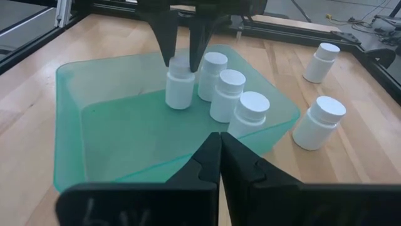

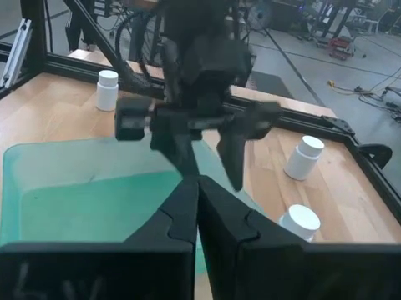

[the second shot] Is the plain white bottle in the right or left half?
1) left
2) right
1)
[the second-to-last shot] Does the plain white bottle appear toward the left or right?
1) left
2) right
2)
